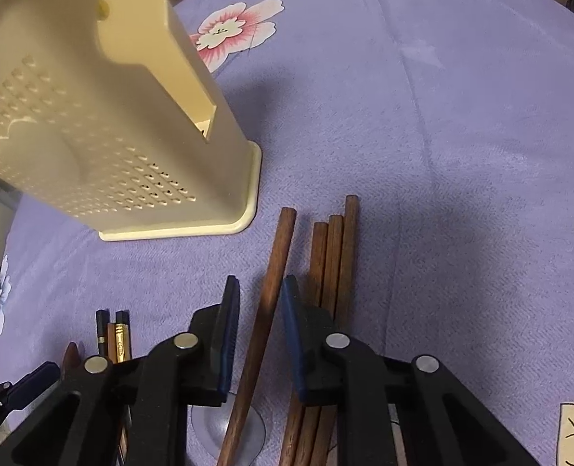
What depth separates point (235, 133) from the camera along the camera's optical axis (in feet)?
0.491

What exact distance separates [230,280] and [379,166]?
3.73 inches

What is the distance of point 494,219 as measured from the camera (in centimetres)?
11.9

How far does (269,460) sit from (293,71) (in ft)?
0.806

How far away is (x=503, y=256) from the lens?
0.111 metres

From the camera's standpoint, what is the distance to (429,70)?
0.162 m

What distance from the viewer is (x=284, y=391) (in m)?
0.121

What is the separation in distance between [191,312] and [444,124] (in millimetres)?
176

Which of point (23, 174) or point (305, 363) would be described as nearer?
point (305, 363)

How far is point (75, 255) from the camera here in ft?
0.650

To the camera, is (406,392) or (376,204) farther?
(376,204)

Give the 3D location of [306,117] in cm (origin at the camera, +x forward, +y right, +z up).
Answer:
(17.8, 1.3, 7.3)

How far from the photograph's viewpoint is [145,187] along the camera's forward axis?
0.125m

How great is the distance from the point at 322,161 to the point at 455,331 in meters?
0.112

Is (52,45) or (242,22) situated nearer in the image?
(52,45)

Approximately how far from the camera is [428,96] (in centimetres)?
15.5

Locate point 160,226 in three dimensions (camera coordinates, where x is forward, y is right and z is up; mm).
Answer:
(168, -76, 3)

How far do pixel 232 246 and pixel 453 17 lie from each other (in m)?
0.258

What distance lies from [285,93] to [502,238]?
16.5cm

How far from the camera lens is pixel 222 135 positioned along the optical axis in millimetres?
135

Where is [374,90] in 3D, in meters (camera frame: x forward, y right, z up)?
(0.169, 0.058, 0.090)

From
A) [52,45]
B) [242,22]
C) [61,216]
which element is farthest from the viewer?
[242,22]

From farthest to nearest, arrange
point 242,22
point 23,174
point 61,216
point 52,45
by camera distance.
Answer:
point 242,22 > point 61,216 > point 23,174 > point 52,45
